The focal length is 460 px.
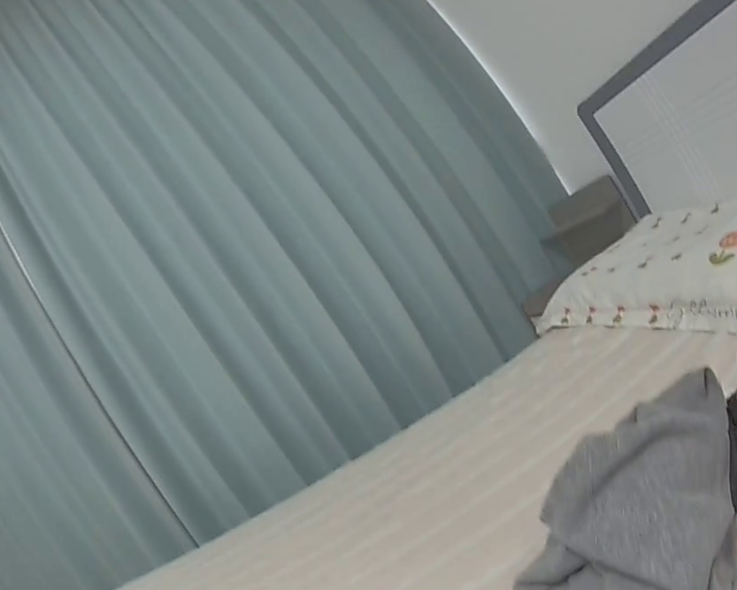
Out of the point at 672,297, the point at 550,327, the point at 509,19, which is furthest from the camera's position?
the point at 509,19

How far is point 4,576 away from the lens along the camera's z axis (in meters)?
1.173

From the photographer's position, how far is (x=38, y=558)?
1.206 meters

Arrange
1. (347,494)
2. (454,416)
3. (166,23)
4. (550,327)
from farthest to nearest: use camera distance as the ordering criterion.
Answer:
(166,23) → (550,327) → (454,416) → (347,494)

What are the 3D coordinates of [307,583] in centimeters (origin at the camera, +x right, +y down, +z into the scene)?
(-7.4, 41.1, 57.2)

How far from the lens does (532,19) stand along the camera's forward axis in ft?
4.077

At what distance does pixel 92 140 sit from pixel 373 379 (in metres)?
1.257

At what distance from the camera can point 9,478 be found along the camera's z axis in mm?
1228

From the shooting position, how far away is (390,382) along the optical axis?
56.44 inches

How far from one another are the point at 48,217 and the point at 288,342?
3.128ft

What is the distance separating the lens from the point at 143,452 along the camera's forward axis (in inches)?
51.66

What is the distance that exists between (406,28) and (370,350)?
112.5 centimetres

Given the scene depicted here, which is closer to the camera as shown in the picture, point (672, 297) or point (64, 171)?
point (672, 297)

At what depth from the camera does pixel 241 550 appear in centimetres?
84.8

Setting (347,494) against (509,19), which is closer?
(347,494)

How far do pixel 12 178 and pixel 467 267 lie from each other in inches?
63.38

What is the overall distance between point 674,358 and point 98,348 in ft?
4.940

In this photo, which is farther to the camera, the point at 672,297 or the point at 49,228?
the point at 49,228

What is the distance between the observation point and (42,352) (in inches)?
51.25

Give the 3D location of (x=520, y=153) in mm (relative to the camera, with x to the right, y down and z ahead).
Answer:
(516, -481, 1570)

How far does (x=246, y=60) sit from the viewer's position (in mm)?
1496

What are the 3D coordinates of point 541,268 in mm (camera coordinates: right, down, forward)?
(592, -103, 1602)

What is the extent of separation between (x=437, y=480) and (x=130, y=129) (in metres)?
1.449
